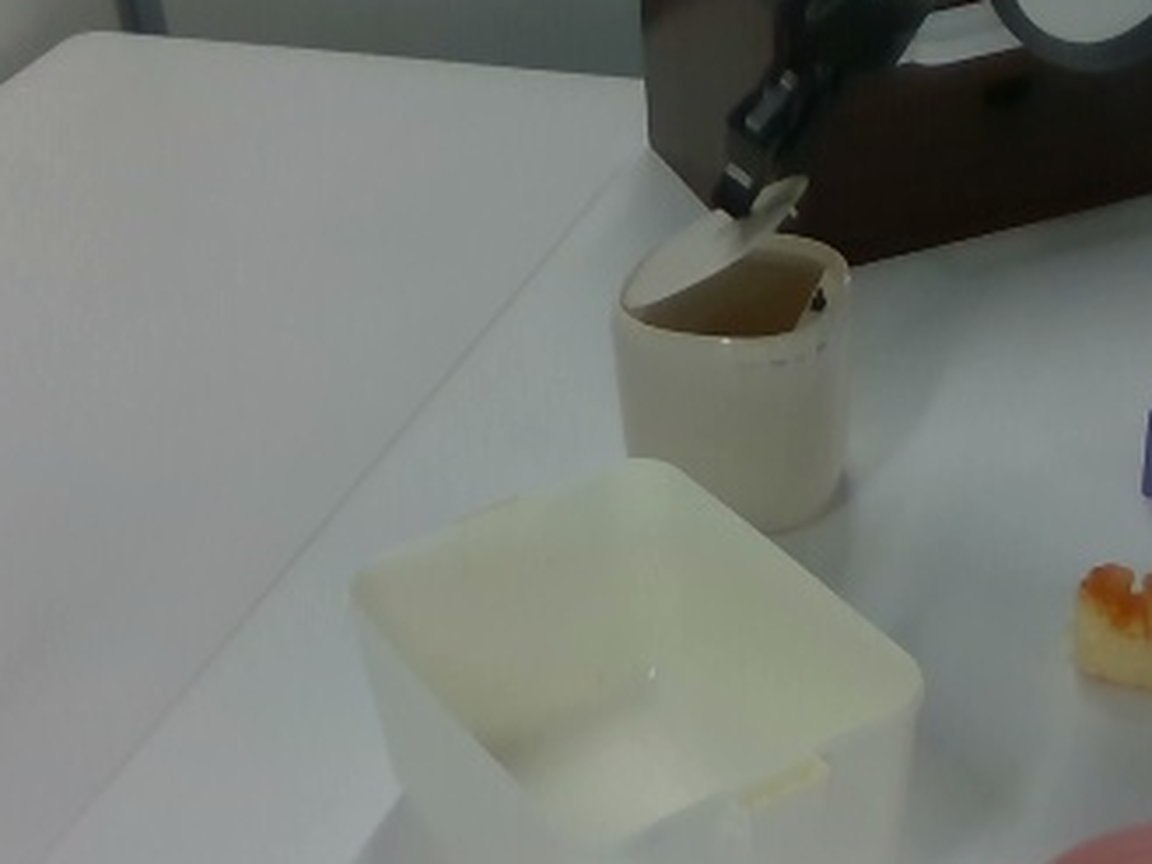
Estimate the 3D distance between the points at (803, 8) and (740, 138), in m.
0.076
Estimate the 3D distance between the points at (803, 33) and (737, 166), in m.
0.106
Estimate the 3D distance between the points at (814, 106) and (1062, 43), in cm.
21.1
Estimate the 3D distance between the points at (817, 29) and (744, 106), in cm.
5.4
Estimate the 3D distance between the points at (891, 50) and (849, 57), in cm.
2.2
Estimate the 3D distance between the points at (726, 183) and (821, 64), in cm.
11.2
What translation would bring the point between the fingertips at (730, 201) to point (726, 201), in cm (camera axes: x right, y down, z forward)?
-0.3, 0.2, -1.4
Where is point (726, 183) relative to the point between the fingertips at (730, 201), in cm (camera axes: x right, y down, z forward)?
-0.3, -0.6, -2.2
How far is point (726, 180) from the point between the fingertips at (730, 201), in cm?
2.5
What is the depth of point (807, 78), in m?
1.089
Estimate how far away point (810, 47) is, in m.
1.078
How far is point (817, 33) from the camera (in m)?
1.072
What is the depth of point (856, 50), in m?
1.074
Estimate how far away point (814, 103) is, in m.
1.116
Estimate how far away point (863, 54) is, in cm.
107.6
